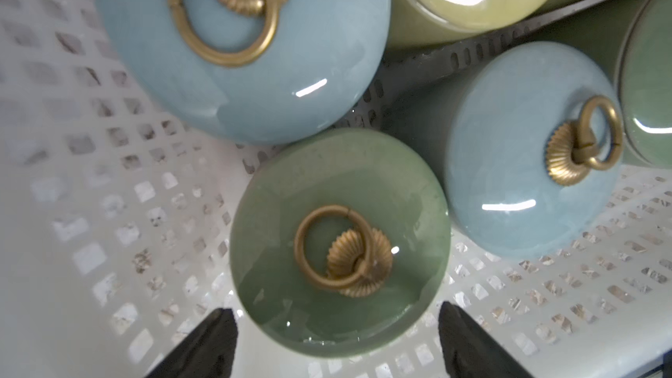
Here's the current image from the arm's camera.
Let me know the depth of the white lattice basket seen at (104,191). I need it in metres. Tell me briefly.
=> About 0.085 metres from the camera.
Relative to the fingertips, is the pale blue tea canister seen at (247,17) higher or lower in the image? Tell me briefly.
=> In the image, the pale blue tea canister seen at (247,17) appears higher than the fingertips.
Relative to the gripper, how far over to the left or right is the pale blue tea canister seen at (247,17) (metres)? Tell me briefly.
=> About 0.022 metres to the left.
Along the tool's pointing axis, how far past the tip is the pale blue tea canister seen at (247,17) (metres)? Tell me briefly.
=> Approximately 0.009 metres.
